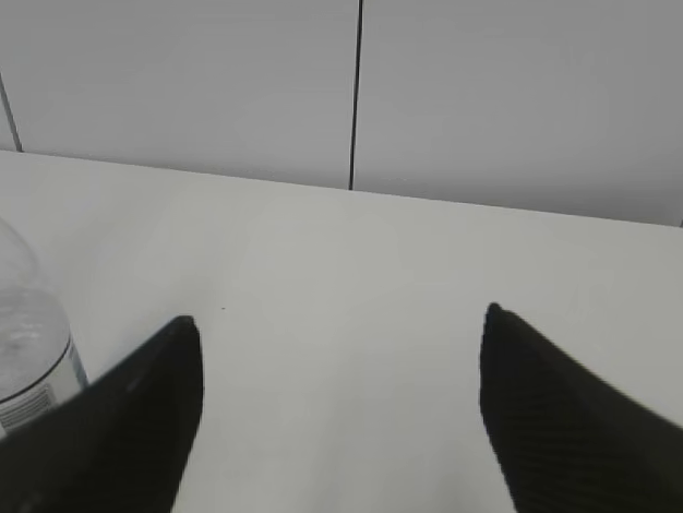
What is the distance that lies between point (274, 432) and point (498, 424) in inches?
10.76

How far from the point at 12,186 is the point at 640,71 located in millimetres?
666

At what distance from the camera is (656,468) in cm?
6.5

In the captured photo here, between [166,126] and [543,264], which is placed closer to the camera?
[543,264]

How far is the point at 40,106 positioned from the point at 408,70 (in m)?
0.426

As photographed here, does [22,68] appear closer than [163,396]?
No

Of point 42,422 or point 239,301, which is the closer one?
point 42,422

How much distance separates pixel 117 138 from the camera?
25.09 inches

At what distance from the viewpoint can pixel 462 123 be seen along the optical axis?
568 millimetres

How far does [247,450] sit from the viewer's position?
0.350 metres

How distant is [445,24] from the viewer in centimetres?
50.8

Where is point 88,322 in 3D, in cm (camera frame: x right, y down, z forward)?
(-20.2, 5.2, 43.5)

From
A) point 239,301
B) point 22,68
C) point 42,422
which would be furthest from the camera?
point 22,68

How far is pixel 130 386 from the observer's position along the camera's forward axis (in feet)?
0.292

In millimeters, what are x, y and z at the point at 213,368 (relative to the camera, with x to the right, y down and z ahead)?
(-95, 82, 402)

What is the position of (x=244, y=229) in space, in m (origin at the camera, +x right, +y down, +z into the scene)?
(-0.098, -0.027, 0.544)

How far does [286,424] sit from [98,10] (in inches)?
18.00

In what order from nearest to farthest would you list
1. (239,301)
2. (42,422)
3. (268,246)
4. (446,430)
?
(42,422), (446,430), (239,301), (268,246)

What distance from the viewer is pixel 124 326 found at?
1.418 feet

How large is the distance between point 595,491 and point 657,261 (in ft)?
1.738

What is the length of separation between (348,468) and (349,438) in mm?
21

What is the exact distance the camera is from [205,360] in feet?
1.336

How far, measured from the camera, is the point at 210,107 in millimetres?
595
